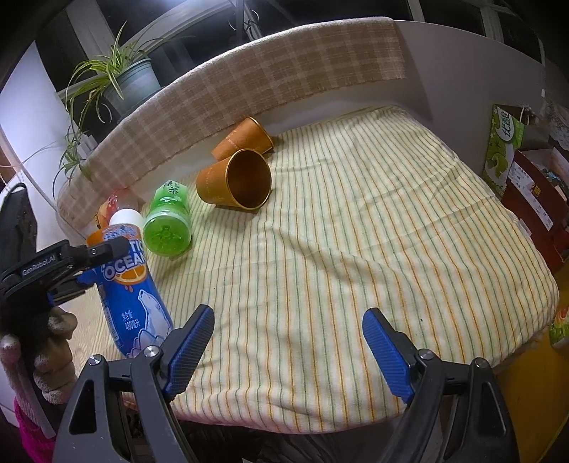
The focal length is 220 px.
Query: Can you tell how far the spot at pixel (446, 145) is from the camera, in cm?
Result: That's 22.4 centimetres.
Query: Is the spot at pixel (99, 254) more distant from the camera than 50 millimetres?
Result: yep
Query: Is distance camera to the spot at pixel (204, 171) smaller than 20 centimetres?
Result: nope
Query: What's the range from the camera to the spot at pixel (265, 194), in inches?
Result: The camera is 10.7 inches from the spot at pixel (265, 194).
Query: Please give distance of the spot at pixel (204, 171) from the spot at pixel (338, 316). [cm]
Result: approx 23.7 centimetres
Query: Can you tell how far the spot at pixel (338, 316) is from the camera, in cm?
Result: 15.6 centimetres or so.
